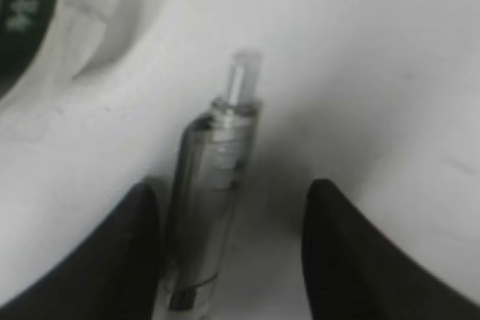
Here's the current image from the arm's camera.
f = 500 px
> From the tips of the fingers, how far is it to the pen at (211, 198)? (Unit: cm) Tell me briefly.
approx 2 centimeters
